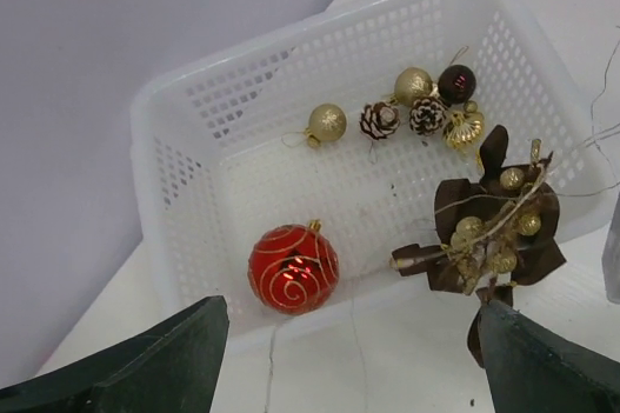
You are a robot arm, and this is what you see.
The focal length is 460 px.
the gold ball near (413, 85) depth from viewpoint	17.7 in
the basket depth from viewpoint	19.1 in
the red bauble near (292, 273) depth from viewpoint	14.4 in
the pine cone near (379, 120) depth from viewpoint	17.5 in
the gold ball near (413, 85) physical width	1.5 in
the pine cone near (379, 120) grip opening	1.5 in
